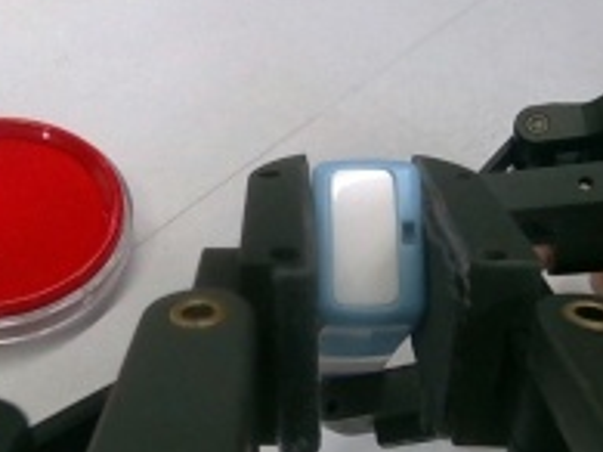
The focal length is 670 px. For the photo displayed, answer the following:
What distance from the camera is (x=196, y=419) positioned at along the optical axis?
61mm

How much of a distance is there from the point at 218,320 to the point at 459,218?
1.48 inches

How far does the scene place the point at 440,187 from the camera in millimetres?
103

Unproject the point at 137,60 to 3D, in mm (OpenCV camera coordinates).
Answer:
(-66, -66, 279)

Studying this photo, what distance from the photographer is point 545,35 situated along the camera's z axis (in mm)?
352

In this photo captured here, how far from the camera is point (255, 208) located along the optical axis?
3.91 inches

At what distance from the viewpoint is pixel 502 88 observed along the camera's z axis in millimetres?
315

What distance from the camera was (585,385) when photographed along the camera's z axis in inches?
2.57

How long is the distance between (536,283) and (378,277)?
0.025 metres

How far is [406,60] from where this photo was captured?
31.5 centimetres

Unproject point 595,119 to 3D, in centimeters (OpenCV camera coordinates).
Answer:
(6.3, -2.3, 14.5)

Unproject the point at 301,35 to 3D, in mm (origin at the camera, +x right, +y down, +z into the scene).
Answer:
(0, -85, 311)

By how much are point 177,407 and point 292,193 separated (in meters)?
0.047

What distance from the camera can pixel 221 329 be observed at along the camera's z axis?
2.97 inches

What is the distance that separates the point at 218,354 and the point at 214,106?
0.686 feet

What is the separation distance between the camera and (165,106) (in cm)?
26.5

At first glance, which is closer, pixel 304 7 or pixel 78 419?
pixel 78 419

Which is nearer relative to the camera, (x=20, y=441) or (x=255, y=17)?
(x=20, y=441)

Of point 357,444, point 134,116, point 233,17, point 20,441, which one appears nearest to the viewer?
point 20,441

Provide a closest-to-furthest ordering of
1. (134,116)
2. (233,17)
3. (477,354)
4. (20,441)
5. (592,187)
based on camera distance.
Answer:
(20,441) → (477,354) → (592,187) → (134,116) → (233,17)

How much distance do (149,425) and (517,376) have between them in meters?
0.049

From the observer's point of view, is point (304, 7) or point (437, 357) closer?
point (437, 357)
